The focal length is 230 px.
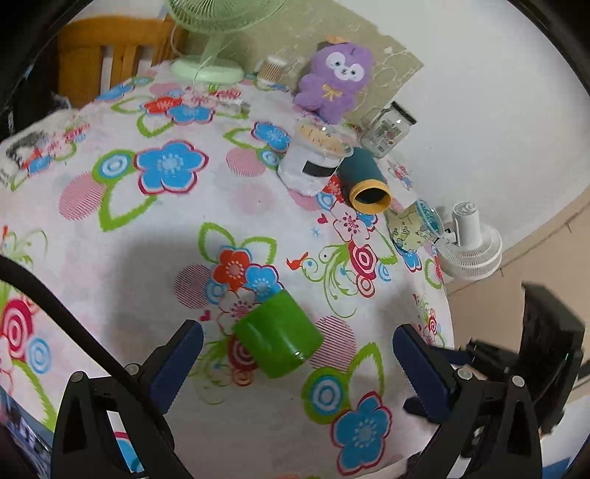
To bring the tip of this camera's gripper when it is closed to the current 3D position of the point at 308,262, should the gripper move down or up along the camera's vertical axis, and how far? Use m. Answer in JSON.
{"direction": "up", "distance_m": 0.029}

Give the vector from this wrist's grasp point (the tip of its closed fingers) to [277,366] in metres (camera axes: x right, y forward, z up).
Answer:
(-0.012, 0.001, -0.034)

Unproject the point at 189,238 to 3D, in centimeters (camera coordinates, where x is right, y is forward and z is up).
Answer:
(-9.5, 18.5, 1.7)

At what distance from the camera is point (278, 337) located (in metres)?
0.134

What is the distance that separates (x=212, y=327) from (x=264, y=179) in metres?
0.182

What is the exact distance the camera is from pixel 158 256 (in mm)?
163

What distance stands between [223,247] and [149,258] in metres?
0.068

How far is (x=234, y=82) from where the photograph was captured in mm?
366

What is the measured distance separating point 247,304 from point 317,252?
0.101 metres

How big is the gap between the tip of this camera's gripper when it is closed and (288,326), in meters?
0.014

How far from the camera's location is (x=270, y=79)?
419mm

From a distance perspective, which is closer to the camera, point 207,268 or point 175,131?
point 207,268

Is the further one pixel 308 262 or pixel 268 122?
pixel 268 122

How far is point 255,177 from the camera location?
0.842 ft

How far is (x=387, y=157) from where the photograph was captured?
53.9cm

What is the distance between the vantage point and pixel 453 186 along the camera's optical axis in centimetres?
68.2

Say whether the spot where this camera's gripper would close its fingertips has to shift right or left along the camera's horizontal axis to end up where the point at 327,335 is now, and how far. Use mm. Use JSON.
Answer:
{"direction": "right", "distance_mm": 30}

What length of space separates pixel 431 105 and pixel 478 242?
490 millimetres

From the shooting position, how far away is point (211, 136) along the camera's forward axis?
0.255 metres

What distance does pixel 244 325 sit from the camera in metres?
0.138

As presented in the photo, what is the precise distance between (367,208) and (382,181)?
5.7cm

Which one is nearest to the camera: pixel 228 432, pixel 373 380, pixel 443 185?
pixel 228 432

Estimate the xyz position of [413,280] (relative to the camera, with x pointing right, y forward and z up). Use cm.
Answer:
(18.4, 32.3, -3.7)

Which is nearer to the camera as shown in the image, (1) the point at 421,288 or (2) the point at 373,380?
(2) the point at 373,380

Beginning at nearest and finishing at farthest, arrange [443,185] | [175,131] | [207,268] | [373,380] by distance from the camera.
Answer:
[207,268] → [373,380] → [175,131] → [443,185]

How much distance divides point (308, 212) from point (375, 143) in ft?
1.059

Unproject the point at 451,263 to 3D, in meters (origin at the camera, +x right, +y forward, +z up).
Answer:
(0.557, 0.679, -0.023)
